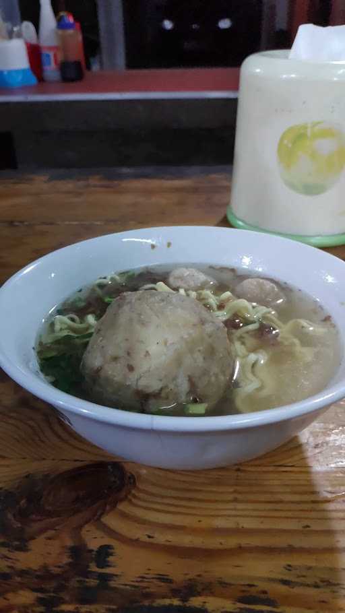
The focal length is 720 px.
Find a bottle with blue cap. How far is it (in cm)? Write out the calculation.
Location: (69, 48)
Opposite edges: (65, 12), (73, 81)
Size in pixels = sqrt((73 - 65)^2 + (81 - 12)^2) = 69 px
Physical size: about 19.0 cm
Depth = focal length * physical size / size in pixels = 720 * 19.0 / 69 = 198.3 cm
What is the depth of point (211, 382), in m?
0.57
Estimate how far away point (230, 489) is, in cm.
55.0
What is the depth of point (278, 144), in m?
0.85
